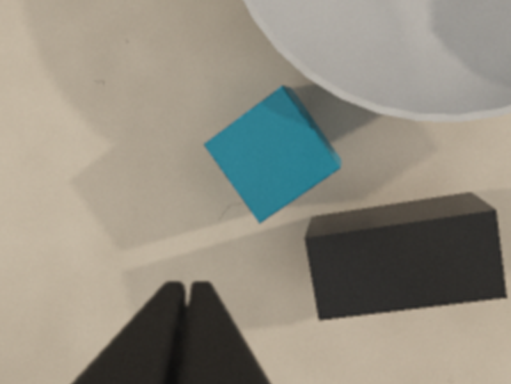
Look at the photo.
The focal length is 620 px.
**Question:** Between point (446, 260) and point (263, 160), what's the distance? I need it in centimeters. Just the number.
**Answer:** 9

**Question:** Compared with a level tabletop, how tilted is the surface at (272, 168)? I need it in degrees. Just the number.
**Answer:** 0

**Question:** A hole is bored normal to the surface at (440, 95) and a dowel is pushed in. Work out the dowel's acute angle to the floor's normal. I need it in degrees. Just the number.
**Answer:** 62

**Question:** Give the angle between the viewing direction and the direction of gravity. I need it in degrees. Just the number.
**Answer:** 12

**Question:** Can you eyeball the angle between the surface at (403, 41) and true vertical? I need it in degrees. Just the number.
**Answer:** 53

